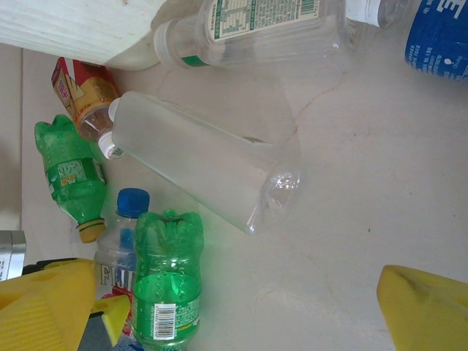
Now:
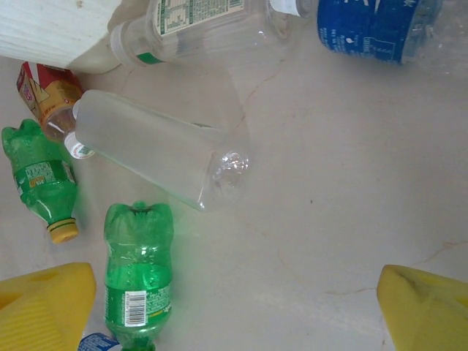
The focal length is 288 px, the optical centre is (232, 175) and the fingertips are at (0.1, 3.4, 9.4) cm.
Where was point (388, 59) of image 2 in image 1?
out of view
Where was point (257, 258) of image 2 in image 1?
[300, 282]
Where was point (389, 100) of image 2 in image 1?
out of view
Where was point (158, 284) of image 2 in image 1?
[187, 297]
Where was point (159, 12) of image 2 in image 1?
[214, 14]
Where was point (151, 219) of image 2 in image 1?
[181, 229]
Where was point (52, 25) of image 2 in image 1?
[95, 23]
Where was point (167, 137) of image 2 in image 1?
[214, 150]
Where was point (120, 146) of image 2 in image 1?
[160, 155]
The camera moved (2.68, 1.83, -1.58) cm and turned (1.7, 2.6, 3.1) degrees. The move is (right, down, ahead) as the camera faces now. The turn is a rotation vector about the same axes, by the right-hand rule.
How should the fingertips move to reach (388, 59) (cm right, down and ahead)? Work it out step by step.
Same point in image 1: out of view, so can't triangulate
Depth ≈ 14.9 cm
Right of the camera ≈ 8.2 cm
Down from the camera ≈ -6.1 cm
Offset = (right, down, depth) − fingertips = (8.2, -6.1, 14.9) − (0.1, 3.4, 9.4) = (8.1, -9.5, 5.5) cm
Would the fingertips close on that exact spot? no
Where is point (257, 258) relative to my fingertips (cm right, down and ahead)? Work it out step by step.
Same point in image 1: (300, 282)
Lens distortion: small
With the camera's turn undone = (300, 282) rotated by (-1.7, -2.6, -3.1) degrees = (293, 287)
Parallax in x = 293 − 257 = 36 px
Pixels from centre = 293 − 232 = 61 px
Depth = (focal length × move right − pixels from centre × move ahead) ÷ parallax = (288 × 2.68 − 61 × (-1.58)) ÷ 36 = (771.84 − (-96.38)) ÷ 36 = 868.22 ÷ 36 = 24.1 cm
Right of the camera = (x − centre x) × depth ÷ focal length = (257 − 232) × 24.1 ÷ 288 = 2.1 cm
Down from the camera = (y − centre y) × depth ÷ focal length = (258 − 175) × 24.1 ÷ 288 = 6.9 cm
Offset = (right, down, depth) − fingertips = (2.1, 6.9, 24.1) − (0.1, 3.4, 9.4) = (2.0, 3.5, 14.7) cm
Would the fingertips close on that exact spot? no
